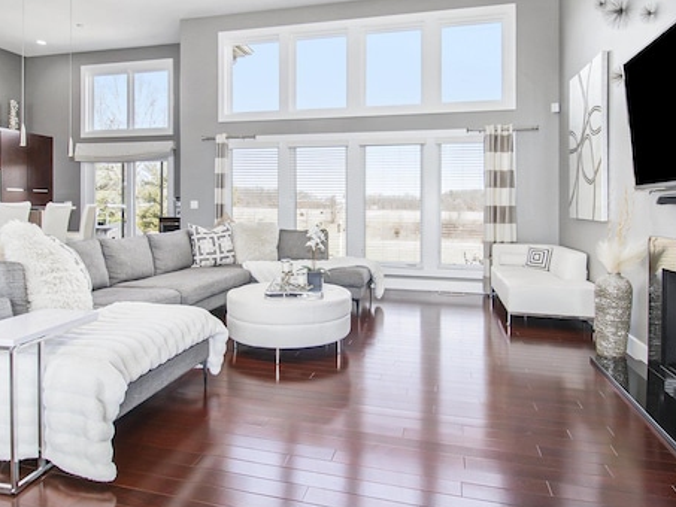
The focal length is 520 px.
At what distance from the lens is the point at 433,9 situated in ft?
21.5

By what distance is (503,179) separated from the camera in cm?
634

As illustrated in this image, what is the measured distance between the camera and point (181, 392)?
2973 millimetres

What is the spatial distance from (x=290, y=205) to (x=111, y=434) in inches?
214

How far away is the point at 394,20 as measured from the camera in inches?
263

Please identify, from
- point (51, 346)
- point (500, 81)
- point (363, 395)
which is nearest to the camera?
point (51, 346)

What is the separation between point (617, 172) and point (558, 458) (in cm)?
283

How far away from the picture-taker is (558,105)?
20.4 feet

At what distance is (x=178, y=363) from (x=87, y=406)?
2.48 ft

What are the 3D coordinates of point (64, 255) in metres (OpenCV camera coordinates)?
(-1.55, 0.01, 2.85)

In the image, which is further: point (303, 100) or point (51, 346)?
point (303, 100)

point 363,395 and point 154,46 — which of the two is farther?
point 154,46

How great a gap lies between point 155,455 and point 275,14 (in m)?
6.38

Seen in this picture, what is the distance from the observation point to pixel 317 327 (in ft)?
11.8

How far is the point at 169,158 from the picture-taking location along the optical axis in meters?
8.25

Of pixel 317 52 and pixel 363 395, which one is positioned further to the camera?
pixel 317 52

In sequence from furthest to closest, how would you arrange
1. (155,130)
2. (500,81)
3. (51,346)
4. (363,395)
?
(155,130)
(500,81)
(363,395)
(51,346)

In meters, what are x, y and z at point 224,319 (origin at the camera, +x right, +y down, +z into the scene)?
(-1.11, 0.64, 4.97)

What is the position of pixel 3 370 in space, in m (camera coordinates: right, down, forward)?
(-1.33, 0.46, 1.99)

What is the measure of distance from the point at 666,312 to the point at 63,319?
3329 millimetres

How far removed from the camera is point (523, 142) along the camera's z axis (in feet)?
21.1

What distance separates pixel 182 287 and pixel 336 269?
5.31 feet

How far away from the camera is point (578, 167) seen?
17.6ft
